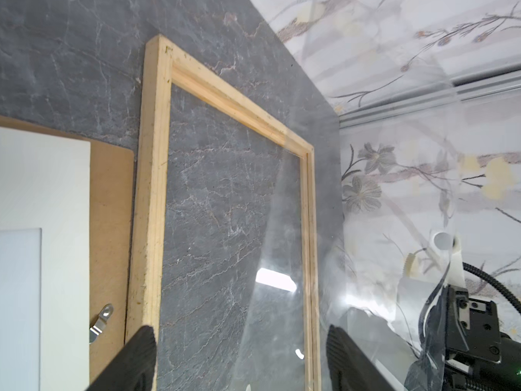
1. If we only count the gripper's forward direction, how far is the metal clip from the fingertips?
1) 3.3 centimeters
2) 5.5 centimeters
2
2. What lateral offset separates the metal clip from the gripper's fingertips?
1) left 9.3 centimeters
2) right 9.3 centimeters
1
